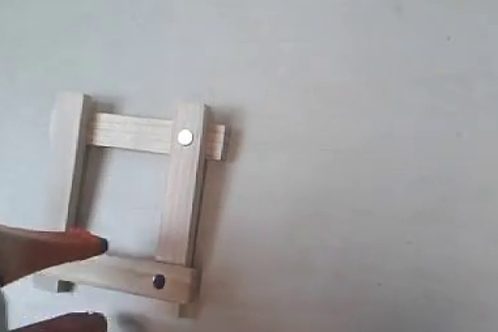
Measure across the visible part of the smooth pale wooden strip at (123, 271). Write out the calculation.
Physical size ≈ 1.7 cm
Edge pixels: (119, 290), (126, 258)
Apparent size = √((126 − 119)² + (290 − 258)²) = 33 px
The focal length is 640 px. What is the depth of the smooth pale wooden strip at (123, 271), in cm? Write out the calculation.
Distance from the camera = focal length × physical size ÷ apparent size = 640 × 1.7 ÷ 33 = 33.0 cm
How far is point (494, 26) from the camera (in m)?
0.292
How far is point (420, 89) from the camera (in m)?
0.301
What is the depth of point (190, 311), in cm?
33.2
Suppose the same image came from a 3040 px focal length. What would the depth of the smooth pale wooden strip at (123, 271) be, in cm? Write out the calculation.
Distance from the camera = focal length × physical size ÷ apparent size = 3040 × 1.7 ÷ 33 = 156.6 cm
